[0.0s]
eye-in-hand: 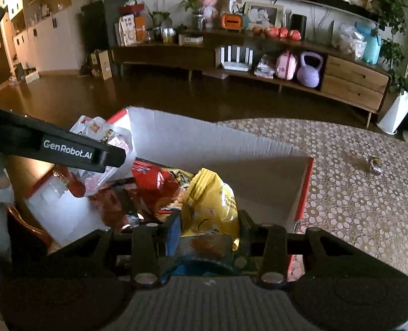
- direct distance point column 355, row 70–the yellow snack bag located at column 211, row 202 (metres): 1.600
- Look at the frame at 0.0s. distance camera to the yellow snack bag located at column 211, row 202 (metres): 0.123
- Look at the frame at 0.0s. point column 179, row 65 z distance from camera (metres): 1.771
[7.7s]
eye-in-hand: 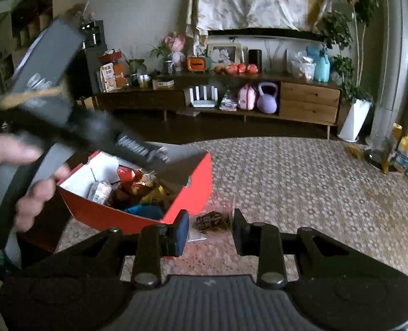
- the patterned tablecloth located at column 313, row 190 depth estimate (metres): 0.487
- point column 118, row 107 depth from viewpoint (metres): 2.252
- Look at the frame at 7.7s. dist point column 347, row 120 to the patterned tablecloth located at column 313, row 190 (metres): 1.464
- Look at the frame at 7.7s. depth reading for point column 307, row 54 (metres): 1.609
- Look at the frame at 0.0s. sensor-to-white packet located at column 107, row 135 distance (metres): 0.187
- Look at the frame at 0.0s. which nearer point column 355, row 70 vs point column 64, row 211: point column 64, row 211
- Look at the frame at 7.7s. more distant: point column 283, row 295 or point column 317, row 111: point column 317, row 111
